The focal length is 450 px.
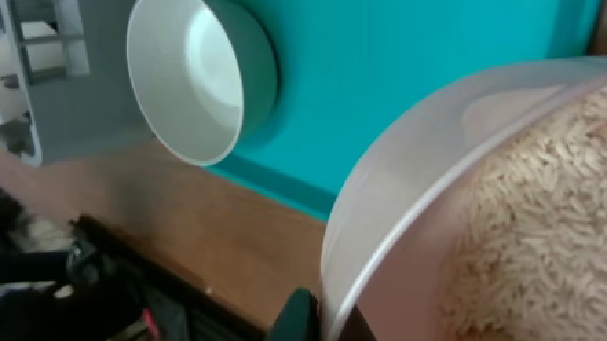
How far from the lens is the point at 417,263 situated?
0.129 metres

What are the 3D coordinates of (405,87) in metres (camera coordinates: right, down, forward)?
(0.059, -0.048, 0.253)

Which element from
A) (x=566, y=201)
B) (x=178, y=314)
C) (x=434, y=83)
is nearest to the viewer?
(x=566, y=201)

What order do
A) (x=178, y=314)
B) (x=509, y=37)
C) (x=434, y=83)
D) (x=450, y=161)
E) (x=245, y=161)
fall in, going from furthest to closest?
1. (x=178, y=314)
2. (x=245, y=161)
3. (x=434, y=83)
4. (x=509, y=37)
5. (x=450, y=161)

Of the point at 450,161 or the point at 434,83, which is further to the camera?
the point at 434,83

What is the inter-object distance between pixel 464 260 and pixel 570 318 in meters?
0.033

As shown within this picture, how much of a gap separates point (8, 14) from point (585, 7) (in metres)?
0.347

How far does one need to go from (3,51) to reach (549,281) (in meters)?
0.433

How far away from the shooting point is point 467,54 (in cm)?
22.5

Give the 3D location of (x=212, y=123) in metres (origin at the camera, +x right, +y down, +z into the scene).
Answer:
(-0.069, -0.036, 0.341)

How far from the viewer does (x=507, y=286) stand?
0.132 meters

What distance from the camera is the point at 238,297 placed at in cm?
44.0

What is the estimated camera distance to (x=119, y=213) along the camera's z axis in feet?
1.786

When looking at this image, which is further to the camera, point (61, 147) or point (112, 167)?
point (112, 167)

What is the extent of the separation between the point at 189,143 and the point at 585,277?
268mm

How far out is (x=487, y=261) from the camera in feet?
0.434

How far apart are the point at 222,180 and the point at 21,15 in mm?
191

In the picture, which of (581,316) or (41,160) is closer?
(581,316)

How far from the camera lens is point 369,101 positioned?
10.65 inches

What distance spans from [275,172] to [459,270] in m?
0.219

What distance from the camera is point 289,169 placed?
332 millimetres

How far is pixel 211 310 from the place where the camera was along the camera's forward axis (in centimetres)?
46.4

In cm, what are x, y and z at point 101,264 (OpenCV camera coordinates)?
(-23.3, 10.8, 52.8)
